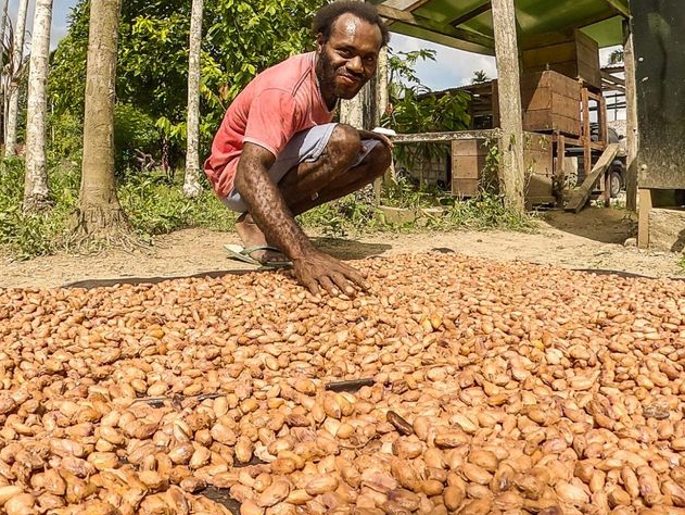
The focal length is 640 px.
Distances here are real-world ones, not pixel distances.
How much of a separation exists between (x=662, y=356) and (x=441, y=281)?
101cm

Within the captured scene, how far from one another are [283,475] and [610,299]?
63.5 inches

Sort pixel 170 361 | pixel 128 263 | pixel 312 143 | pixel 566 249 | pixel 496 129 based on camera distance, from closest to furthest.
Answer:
1. pixel 170 361
2. pixel 312 143
3. pixel 128 263
4. pixel 566 249
5. pixel 496 129

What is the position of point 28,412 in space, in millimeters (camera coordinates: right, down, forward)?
(-680, 334, 1371)

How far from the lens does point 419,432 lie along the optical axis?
1.31 m

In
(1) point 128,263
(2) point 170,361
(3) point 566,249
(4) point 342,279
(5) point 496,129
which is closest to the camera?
(2) point 170,361

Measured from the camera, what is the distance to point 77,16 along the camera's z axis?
41.8 feet

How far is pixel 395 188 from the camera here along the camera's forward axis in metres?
6.00

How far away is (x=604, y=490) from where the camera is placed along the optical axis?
1126mm

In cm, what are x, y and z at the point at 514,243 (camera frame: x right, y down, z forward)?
(115, -10, 435)

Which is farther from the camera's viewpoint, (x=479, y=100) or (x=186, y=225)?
(x=479, y=100)

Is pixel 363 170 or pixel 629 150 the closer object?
pixel 363 170

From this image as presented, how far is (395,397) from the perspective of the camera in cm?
151

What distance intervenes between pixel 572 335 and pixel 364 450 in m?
0.90

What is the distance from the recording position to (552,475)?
1.15m

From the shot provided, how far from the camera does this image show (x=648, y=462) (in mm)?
1218

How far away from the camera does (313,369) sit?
1.68 meters

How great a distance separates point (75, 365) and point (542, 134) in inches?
245

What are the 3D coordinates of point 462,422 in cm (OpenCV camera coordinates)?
(24, 33, 134)

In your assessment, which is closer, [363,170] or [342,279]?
[342,279]

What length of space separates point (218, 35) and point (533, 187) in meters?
6.71

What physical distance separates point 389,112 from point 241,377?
6108 mm

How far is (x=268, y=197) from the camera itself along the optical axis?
224 centimetres
